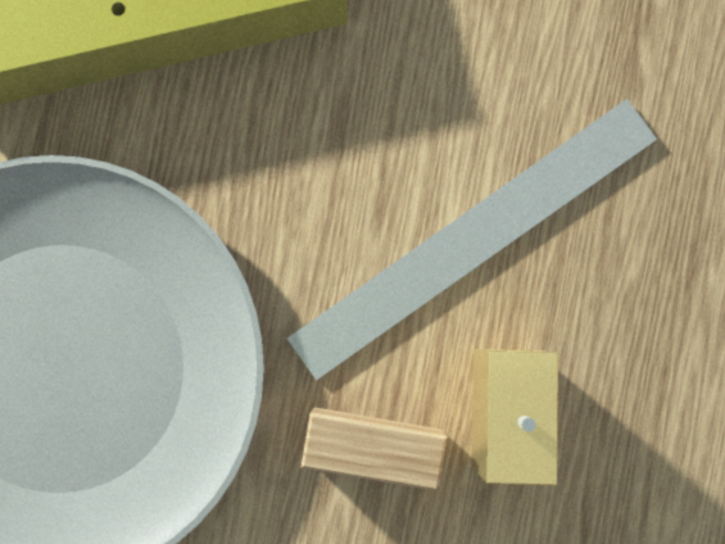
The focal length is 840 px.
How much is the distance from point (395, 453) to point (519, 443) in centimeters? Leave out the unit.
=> 5.9
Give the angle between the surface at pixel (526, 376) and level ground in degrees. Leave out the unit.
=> 0
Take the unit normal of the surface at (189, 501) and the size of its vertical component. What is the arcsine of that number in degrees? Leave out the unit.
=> 63
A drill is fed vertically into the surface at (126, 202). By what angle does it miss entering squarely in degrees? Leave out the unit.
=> 23
